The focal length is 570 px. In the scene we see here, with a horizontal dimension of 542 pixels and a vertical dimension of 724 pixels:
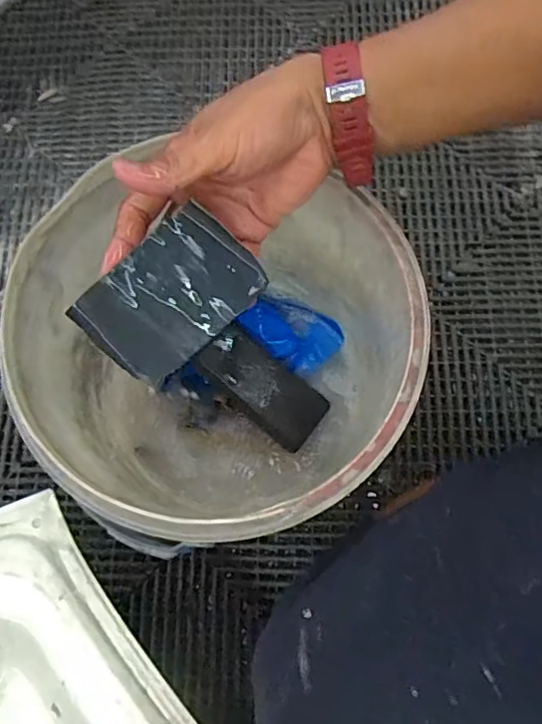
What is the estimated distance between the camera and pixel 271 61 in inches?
33.19

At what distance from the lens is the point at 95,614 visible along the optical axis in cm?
44.1

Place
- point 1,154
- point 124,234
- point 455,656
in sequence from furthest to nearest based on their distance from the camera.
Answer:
point 1,154 → point 124,234 → point 455,656

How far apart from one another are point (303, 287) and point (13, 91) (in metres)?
0.563

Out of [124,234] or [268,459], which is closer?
[124,234]

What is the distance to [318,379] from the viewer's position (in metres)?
0.609

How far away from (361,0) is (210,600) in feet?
2.814

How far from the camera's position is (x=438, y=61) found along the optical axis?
30.4 cm

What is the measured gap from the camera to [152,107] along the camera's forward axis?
0.807 m

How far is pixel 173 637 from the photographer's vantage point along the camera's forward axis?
2.009ft

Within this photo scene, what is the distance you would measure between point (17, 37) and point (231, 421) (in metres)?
0.688

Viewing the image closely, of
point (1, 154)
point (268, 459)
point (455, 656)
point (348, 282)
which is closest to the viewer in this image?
point (455, 656)

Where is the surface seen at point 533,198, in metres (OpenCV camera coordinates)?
(0.353, -0.219, 0.768)

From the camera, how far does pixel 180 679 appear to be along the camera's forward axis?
1.950 feet

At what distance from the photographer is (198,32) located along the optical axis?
0.843 meters

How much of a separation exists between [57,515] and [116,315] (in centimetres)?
21.2

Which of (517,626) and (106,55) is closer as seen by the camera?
(517,626)

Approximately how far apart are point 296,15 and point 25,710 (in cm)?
90.8

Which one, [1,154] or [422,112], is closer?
[422,112]

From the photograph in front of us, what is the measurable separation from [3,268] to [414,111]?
609 millimetres

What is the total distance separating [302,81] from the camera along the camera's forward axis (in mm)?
324

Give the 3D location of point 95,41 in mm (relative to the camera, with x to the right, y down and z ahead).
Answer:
(-258, -469, 837)

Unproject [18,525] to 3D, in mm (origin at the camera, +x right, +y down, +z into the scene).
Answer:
(-206, 133, 466)
